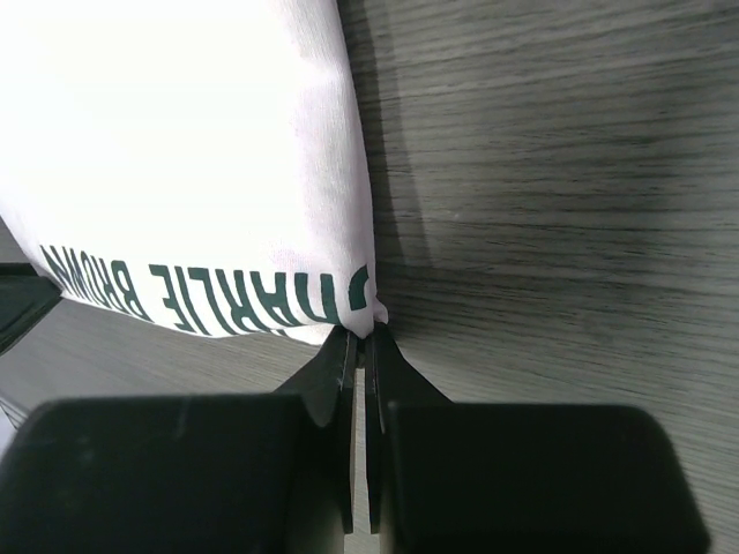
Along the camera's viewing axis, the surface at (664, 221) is 9.2 centimetres out.
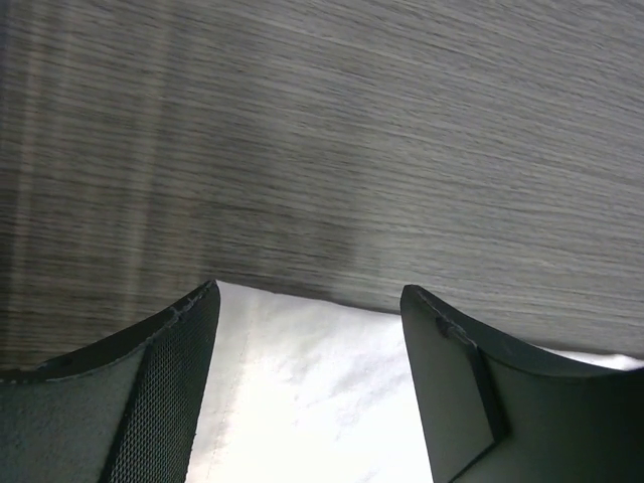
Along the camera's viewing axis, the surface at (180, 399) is 10.3 centimetres out.
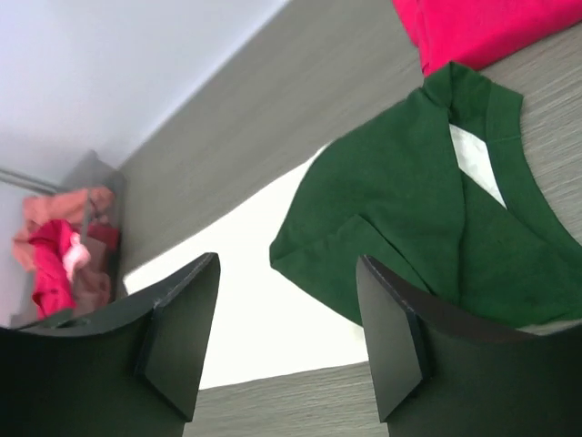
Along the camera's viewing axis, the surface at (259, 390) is 39.2 centimetres out.
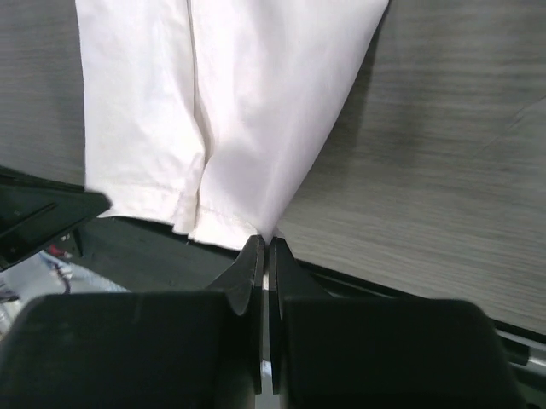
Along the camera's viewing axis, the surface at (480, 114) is 15.0 centimetres out.
